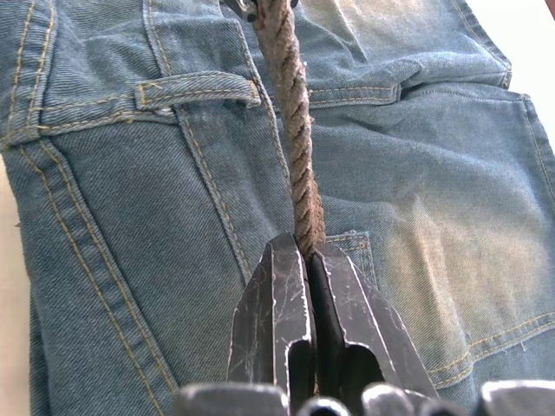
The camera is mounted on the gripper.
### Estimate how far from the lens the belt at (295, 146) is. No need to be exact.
9 cm from the camera.

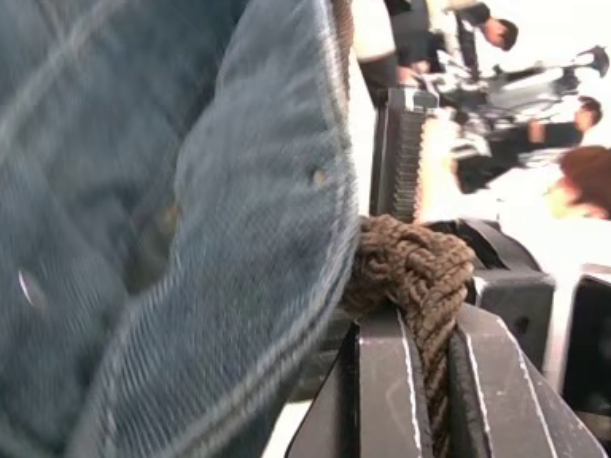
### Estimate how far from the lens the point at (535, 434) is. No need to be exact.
6 cm from the camera.

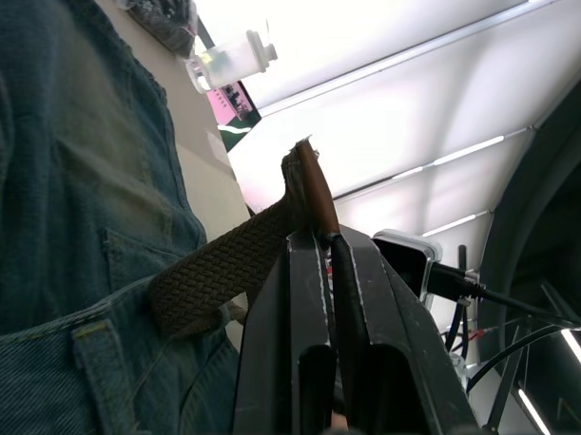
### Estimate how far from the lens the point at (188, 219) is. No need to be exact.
37 cm from the camera.

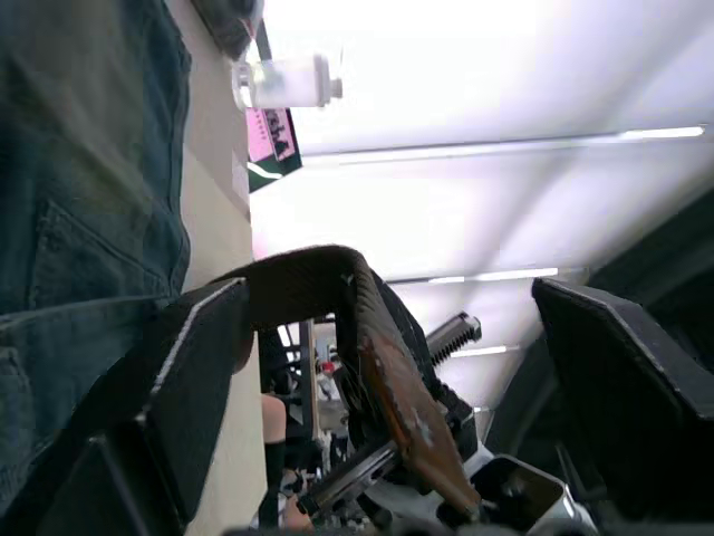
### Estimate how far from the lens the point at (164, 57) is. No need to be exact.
33 cm from the camera.

